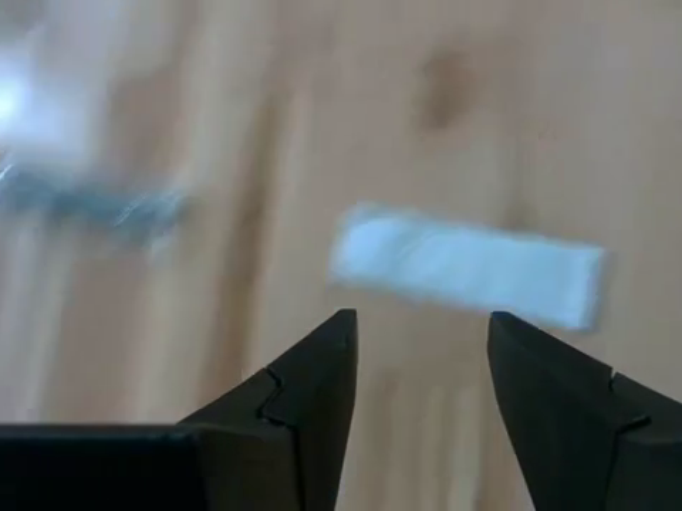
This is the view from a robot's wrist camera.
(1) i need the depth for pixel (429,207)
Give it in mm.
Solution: 171 mm or so.
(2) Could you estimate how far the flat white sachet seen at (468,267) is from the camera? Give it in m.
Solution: I'd say 0.163 m.
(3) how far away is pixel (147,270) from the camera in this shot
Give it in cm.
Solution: Roughly 19.7 cm from the viewpoint.
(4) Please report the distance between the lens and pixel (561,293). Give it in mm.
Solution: 153 mm, roughly.
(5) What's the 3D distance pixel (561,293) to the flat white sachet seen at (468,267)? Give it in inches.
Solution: Looks like 1.3 in.
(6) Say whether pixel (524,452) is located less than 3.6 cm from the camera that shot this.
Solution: no
